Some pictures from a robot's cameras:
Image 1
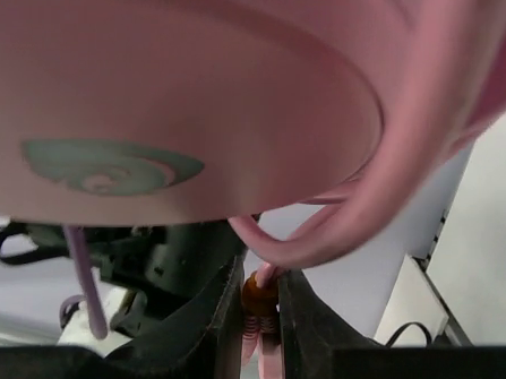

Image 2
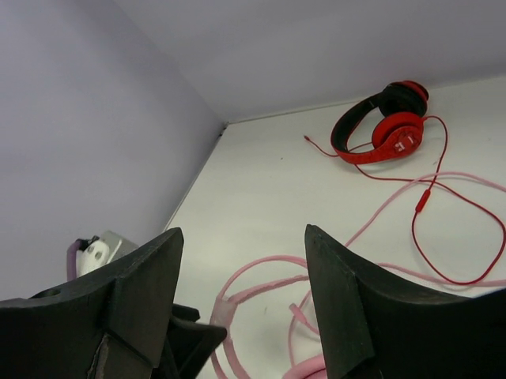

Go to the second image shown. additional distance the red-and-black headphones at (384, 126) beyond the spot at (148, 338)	421 millimetres
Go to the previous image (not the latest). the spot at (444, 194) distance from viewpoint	632 millimetres
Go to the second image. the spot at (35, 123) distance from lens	713 millimetres
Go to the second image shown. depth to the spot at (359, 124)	671 millimetres
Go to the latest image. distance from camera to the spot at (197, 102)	1013 millimetres
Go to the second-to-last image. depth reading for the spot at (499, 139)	491 millimetres
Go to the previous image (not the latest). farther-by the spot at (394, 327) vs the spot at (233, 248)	395 millimetres
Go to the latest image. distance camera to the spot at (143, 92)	887 millimetres
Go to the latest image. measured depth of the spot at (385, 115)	610 millimetres
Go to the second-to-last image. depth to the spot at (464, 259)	492 millimetres
